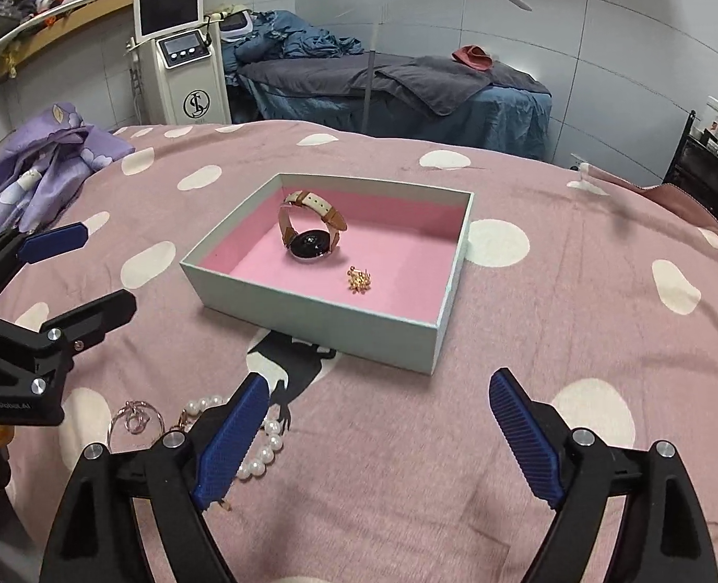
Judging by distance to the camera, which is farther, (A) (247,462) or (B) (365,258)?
(B) (365,258)

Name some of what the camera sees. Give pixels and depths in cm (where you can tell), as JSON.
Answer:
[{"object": "pearl string", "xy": [262, 450]}, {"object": "watch", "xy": [308, 244], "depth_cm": 28.3}, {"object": "small ring", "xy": [138, 418]}, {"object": "pale green box", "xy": [297, 310], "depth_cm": 19.3}]

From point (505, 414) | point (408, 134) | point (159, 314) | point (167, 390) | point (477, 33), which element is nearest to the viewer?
point (505, 414)

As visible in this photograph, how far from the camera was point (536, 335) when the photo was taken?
0.20 meters

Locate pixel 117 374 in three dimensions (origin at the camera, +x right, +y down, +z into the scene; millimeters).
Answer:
(-193, 66, 196)

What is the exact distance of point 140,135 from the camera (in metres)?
0.61

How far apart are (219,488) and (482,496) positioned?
5.10 inches

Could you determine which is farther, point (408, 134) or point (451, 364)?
point (408, 134)

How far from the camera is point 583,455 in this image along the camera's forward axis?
0.188 ft

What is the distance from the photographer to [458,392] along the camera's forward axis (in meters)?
0.18

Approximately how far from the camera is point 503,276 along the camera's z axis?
0.24m

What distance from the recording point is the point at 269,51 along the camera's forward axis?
55.88 inches

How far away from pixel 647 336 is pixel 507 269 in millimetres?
136

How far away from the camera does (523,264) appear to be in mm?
245

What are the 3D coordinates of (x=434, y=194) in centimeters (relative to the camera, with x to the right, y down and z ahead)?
(6.4, -8.4, 26.2)

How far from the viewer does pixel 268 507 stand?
139 millimetres

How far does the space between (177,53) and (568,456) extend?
161.0 centimetres

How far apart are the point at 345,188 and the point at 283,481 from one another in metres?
0.25
